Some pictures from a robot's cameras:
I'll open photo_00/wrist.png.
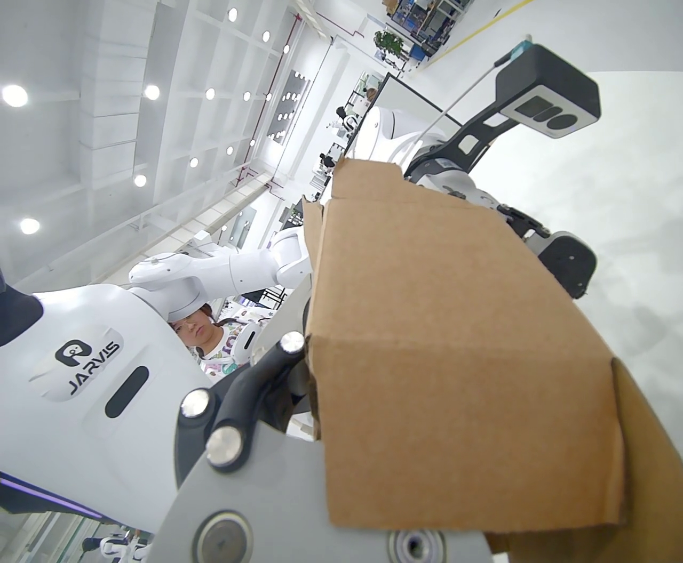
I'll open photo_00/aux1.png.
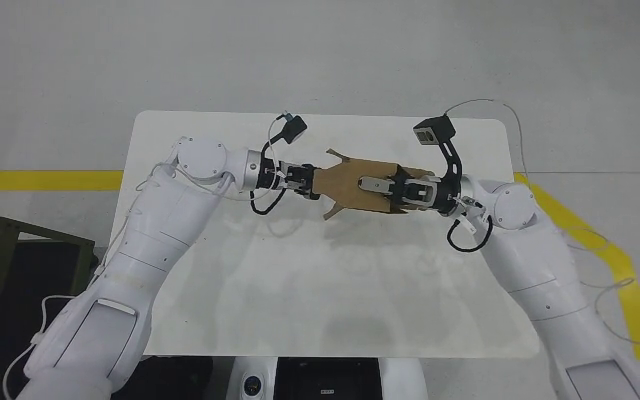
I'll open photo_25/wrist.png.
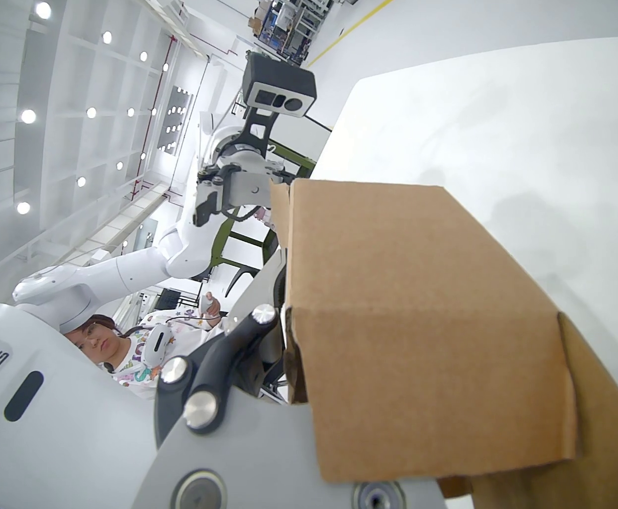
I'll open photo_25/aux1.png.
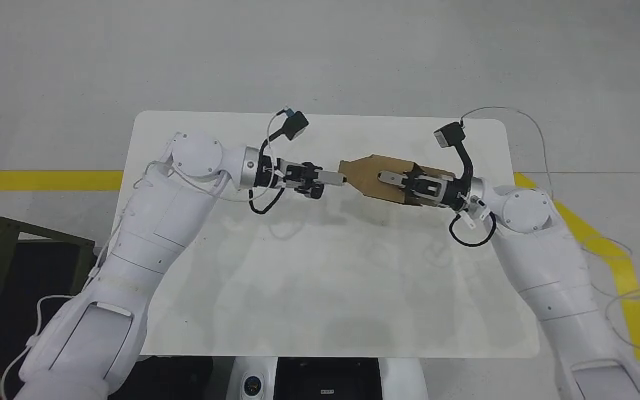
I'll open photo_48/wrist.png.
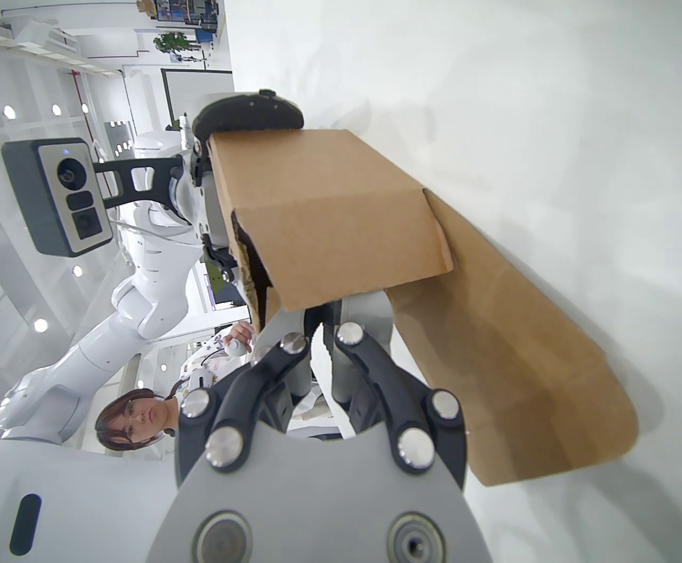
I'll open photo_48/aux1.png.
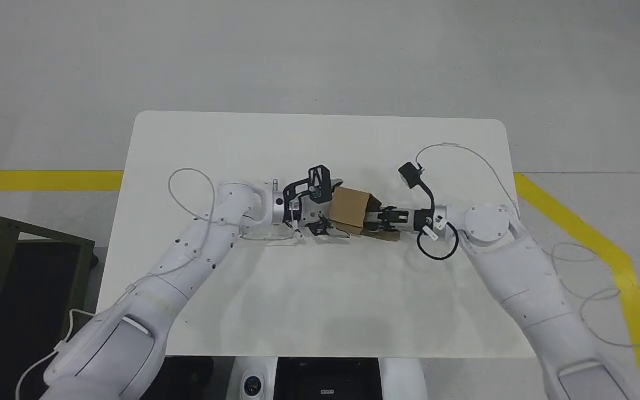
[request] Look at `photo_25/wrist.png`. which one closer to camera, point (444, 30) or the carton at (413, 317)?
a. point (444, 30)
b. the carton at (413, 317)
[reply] b
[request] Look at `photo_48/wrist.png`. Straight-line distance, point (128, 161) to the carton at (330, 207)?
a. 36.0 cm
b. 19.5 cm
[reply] b
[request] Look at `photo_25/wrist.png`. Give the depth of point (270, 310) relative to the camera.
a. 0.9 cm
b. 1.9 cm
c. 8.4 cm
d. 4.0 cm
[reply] c
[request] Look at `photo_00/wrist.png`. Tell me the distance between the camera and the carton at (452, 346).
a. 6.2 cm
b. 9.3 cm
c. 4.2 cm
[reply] a
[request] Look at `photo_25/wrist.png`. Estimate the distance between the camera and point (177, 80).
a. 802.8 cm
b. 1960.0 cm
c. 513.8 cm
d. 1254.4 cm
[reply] c
